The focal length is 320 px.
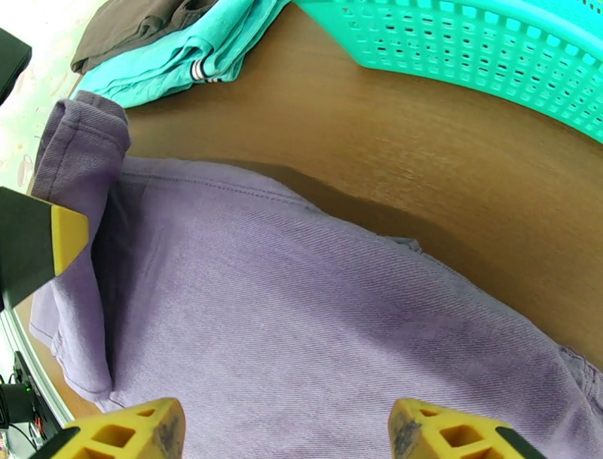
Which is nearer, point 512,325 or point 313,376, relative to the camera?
point 512,325

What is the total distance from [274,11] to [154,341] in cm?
30.2

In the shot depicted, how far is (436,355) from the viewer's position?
0.148 meters

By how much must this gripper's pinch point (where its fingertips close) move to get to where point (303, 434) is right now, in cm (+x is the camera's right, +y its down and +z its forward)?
(0.2, 5.9, 7.6)

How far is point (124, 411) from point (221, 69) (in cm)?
23.9

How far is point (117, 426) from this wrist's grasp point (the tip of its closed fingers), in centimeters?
5.6

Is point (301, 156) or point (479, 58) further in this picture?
point (301, 156)

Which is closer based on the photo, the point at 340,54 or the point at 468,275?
the point at 468,275

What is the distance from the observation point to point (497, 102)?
0.159 meters

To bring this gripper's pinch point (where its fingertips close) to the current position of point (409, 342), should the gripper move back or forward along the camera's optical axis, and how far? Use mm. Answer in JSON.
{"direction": "forward", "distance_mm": 63}

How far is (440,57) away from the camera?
141 mm

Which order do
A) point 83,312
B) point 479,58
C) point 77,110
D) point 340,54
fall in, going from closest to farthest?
1. point 479,58
2. point 77,110
3. point 83,312
4. point 340,54

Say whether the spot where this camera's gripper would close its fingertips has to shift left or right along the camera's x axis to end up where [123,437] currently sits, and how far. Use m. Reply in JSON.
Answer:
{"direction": "left", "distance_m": 0.050}

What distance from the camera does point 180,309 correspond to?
201 millimetres

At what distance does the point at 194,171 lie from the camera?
0.217 m

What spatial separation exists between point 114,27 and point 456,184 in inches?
18.32

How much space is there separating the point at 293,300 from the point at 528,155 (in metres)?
0.172

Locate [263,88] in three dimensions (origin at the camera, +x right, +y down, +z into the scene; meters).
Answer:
(-0.026, -0.128, 0.226)

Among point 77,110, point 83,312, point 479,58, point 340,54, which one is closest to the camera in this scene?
point 479,58

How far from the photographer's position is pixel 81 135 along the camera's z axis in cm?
14.9

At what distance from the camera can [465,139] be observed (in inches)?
6.50

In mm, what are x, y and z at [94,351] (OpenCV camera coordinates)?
(-153, 76, 194)

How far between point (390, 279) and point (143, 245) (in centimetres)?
17.7

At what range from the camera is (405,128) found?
18.0 cm

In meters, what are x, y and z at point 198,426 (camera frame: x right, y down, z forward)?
(-0.068, 0.121, 0.189)

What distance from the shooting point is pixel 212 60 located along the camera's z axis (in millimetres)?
209

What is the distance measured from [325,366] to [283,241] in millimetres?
74
